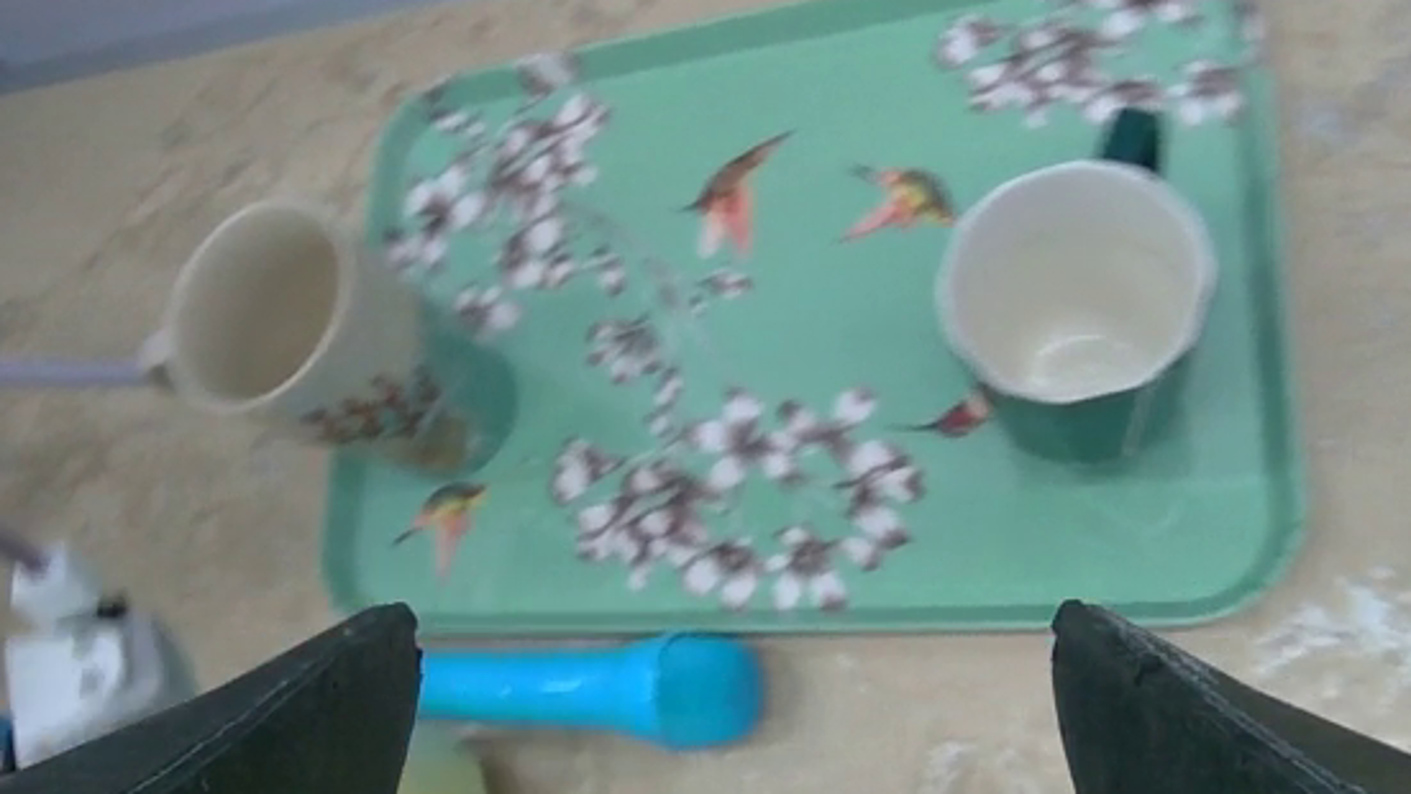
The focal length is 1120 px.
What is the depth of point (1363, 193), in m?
0.441
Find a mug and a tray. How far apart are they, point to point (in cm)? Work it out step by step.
Mug: at (313, 364), depth ~ 42.5 cm
Tray: at (667, 203), depth ~ 55.3 cm
Offset across the image ~ 15.9 cm
Depth offset = 55.3 - 42.5 = 12.8 cm
Total distance = sqrt(offset across the image**2 + depth offset**2) = sqrt(15.9**2 + 12.8**2) = 20.4 cm
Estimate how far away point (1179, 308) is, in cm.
36.7
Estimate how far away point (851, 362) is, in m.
0.496
